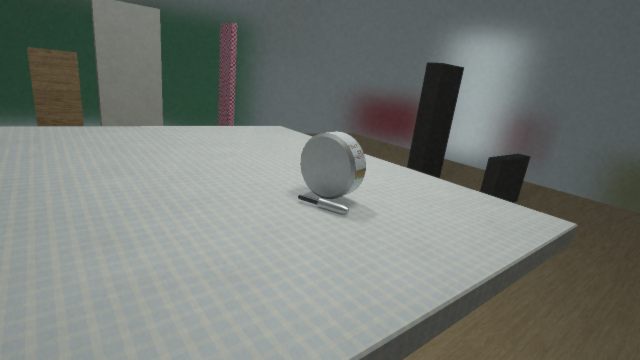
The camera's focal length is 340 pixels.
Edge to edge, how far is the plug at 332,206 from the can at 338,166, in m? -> 0.02
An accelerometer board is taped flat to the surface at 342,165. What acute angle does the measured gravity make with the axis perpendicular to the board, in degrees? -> 90
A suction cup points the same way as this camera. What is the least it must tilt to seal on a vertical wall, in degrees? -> 17
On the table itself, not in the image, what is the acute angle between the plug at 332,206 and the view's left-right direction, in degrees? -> 29
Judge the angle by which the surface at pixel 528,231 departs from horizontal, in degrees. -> 0
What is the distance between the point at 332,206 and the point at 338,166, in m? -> 0.05
